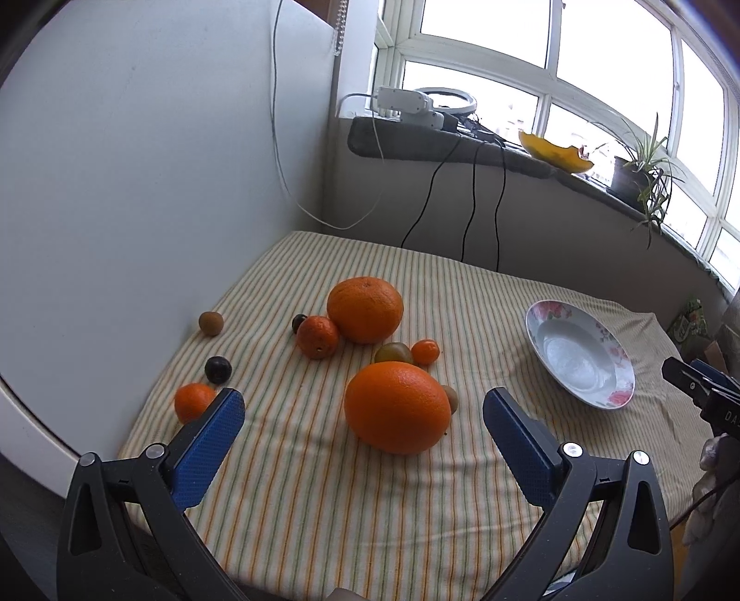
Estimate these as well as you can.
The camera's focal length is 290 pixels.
[request] Which one is more in the foreground, pixel <310, 465> or pixel <226, 285>?
[reply] pixel <310, 465>
[request] Which one is more in the foreground, pixel <536, 436> or pixel <268, 396>?
[reply] pixel <536, 436>
[request] Which one is more in the foreground, pixel <178, 137> or pixel <464, 92>?
[reply] pixel <178, 137>
[request] Does pixel <279, 353> lie beyond 400 millimeters of the camera? Yes or no?
[reply] no
[request] Roughly how far is pixel <279, 353> from pixel <536, 436> in the actual scene? No need to be exact.
[reply] 230 millimeters
[request] Let me check the distance from pixel <310, 465> to pixel <268, 396>. No need to be exact.
[reply] 71 millimeters
